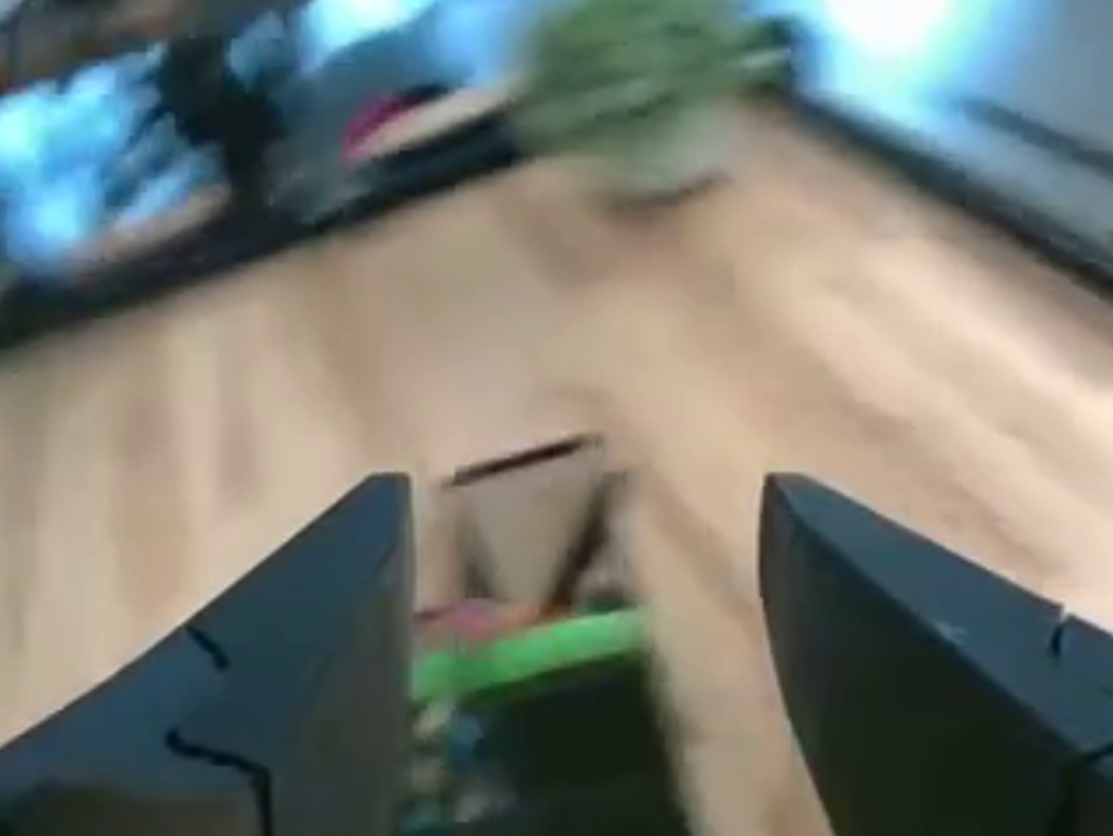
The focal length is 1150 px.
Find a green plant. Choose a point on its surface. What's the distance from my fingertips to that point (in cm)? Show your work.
Where the fingertips would meet: pixel (617, 520), depth ≈ 10.9 cm
Green plant: pixel (645, 50), depth ≈ 67.3 cm
Ahead = object depth - fingertip depth = 67.3 - 10.9 = 56.4 cm
Right of the fingertips ≈ 7.2 cm
Down from the fingertips ≈ -18.1 cm
Total distance = √(ahead² + right² + down²) = √(56.4² + 7.2² + (-18.1)²) = 59.7 cm
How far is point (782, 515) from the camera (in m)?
0.10
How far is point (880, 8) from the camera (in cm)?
305.3
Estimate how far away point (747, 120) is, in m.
0.78
